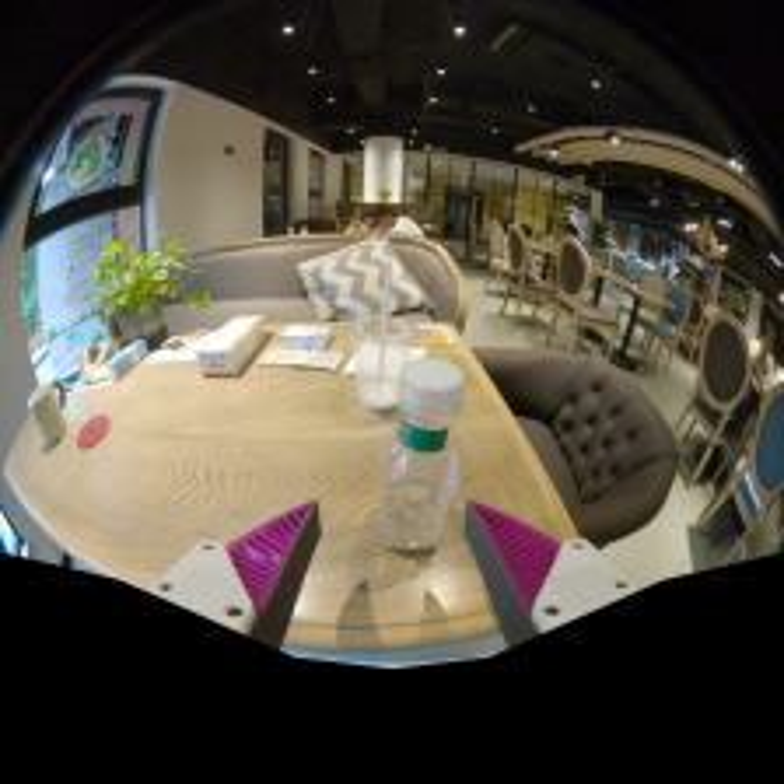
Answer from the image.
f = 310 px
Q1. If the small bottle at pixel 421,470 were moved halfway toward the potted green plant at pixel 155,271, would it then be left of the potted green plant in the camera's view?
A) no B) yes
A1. A) no

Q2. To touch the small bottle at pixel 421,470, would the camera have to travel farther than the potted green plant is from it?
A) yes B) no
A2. B) no

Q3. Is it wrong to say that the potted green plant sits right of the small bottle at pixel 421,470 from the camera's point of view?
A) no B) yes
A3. B) yes

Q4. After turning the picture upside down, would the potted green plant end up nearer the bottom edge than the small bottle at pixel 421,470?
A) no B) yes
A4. B) yes

